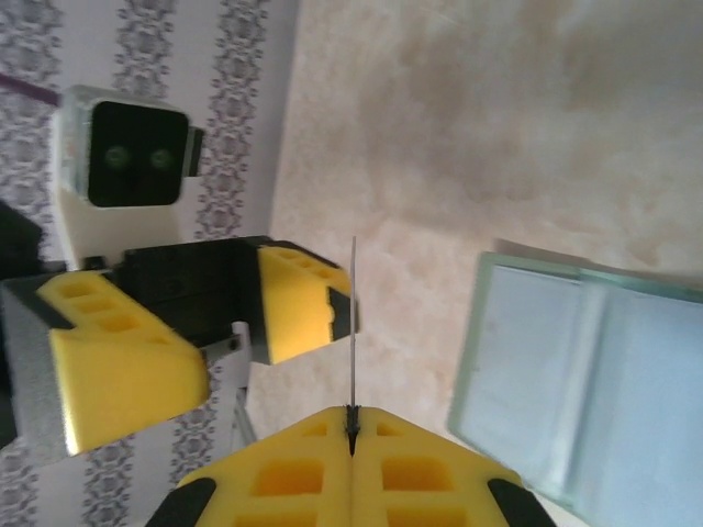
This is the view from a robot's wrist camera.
What's the depth to the point at (320, 199) (centimeters)?
Answer: 49.0
Estimate the distance that separates the point at (377, 96) and the point at (102, 399). In centimeters, please.
Answer: 34.1
Can you tell how far the point at (252, 343) is from the camera (centimeters)?
Answer: 21.9
Which sits in front relative to the camera, the point at (102, 399) or the point at (102, 103)?
Answer: point at (102, 399)
How far is the point at (546, 281) away from the point at (102, 103) (centimeters)?
Answer: 19.7
How far is the point at (391, 388) from me, looking through this camera (centimeters)?
Answer: 32.5
